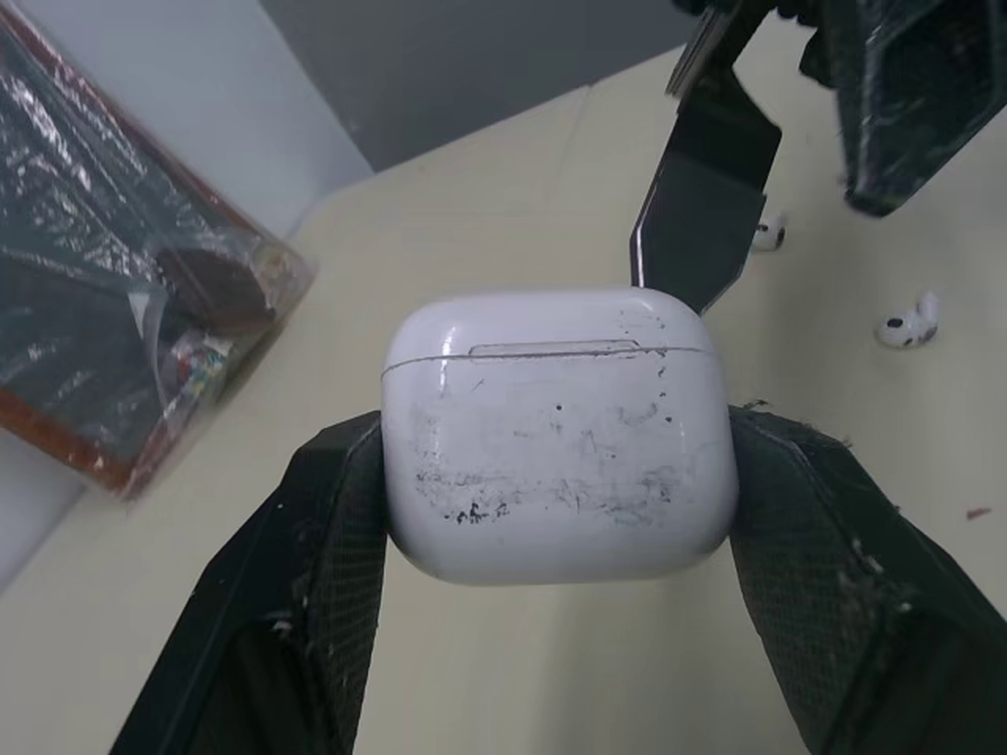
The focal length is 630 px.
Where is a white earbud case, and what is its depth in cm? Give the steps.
Position in the image: (557, 428)
Endpoints: (385, 446), (729, 427)
Size in the image = sqrt((729 - 385)^2 + (446 - 427)^2) = 345 px
Physical size: about 4.8 cm
Depth = focal length * physical size / size in the image = 630 * 4.8 / 345 = 8.8 cm
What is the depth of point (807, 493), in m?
0.070
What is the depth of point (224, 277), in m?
0.524
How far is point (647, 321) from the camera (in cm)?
8.9
